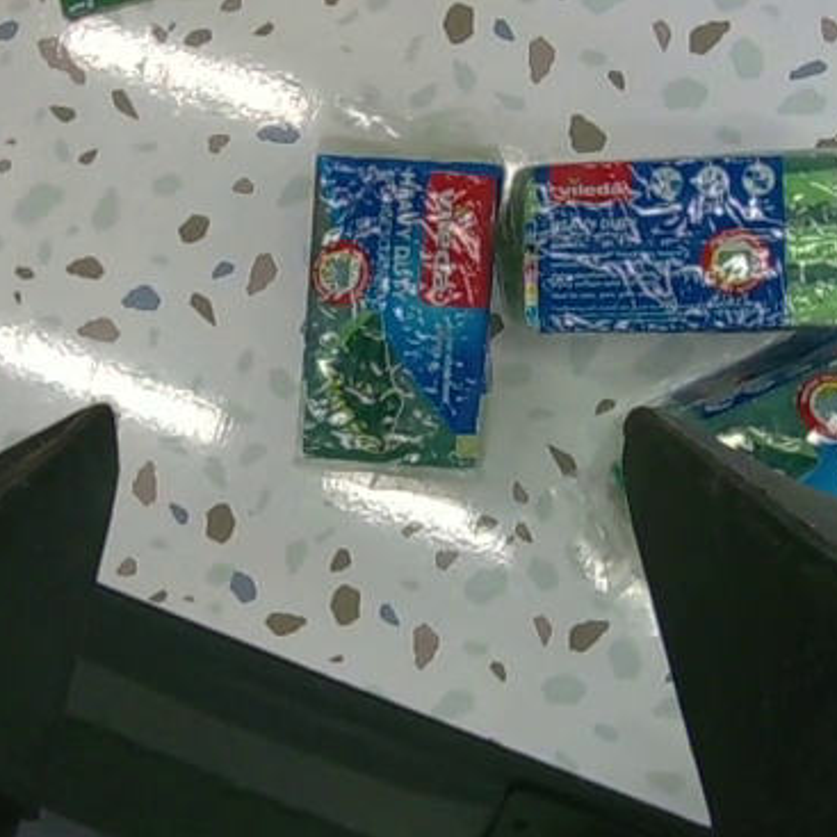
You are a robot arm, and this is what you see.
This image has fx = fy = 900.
Input: How far must I push the gripper forward so the fingertips line up with the blue pack at pixel (395,331), in cm? A rough figure will do. Reply in plain English.
Output: Still 14 cm.
Input: Lateral offset, tool tip to the blue pack at pixel (395,331), in cm? A rough figure will do. Reply in plain English.
Output: 1 cm right.
